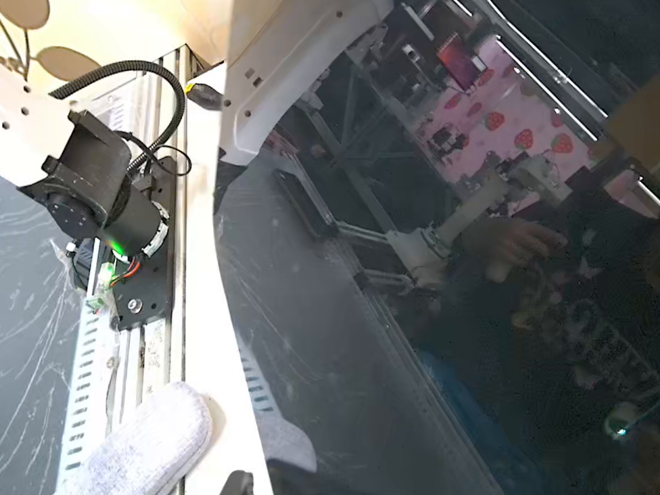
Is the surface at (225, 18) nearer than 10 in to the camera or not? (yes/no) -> No
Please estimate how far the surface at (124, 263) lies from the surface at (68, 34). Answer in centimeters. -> 36.7 cm
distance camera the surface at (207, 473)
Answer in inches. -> 14.0 in
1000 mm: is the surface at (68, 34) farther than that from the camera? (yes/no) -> No
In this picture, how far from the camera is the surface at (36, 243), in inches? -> 22.2 in
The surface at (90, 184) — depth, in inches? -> 14.9 in
